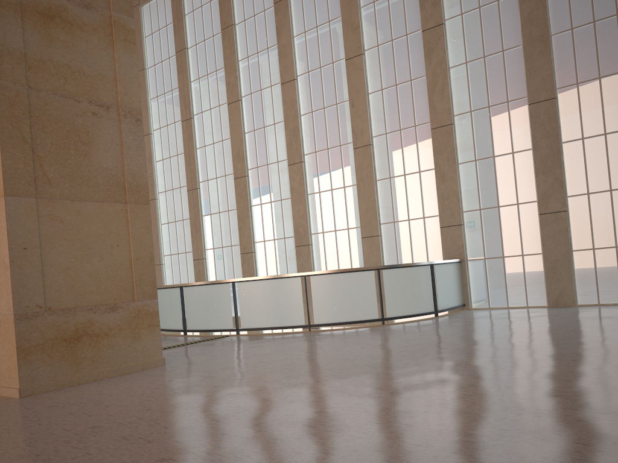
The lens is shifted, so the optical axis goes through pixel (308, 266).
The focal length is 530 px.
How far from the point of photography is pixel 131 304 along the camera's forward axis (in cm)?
1112

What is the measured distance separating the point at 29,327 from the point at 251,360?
4240 millimetres

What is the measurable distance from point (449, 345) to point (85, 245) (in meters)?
7.51

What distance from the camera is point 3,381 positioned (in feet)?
31.4

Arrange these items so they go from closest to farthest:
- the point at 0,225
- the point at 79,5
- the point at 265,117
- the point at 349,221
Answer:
the point at 0,225 → the point at 79,5 → the point at 349,221 → the point at 265,117

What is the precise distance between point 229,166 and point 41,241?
16.0 meters

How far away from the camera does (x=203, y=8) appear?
1017 inches

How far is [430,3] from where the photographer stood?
18713 mm

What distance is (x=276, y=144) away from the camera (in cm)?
2334

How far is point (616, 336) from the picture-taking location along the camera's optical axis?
1018 cm

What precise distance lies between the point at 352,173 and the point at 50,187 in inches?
515

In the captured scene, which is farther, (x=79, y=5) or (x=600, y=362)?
(x=79, y=5)

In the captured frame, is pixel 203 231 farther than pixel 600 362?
Yes

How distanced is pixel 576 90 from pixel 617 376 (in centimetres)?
1216

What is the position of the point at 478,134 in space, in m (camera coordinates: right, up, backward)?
(5.73, 4.47, -18.03)

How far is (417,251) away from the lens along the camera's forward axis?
1956 centimetres

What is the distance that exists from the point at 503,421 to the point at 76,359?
7.88 m

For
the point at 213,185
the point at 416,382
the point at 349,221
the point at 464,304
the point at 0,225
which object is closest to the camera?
the point at 416,382

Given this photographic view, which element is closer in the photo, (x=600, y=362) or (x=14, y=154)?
(x=600, y=362)

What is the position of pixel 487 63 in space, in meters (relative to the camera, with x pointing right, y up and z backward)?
(5.94, 6.76, -17.78)

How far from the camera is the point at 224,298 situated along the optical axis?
16.8 meters

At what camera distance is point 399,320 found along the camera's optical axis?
792 inches

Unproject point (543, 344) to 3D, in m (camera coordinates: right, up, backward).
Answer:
(4.37, -1.46, -9.96)
